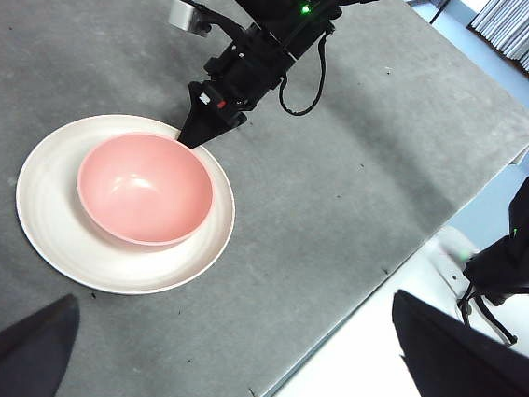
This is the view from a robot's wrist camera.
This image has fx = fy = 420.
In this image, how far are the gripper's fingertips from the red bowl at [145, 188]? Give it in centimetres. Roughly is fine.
~33cm
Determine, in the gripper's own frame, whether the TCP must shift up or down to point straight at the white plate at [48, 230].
down
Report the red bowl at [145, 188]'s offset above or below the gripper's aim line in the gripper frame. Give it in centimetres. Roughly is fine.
down by 7cm
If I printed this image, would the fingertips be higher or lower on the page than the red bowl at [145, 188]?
lower
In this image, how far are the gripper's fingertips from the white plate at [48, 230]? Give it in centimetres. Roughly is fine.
~30cm
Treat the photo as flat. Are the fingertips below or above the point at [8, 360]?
above
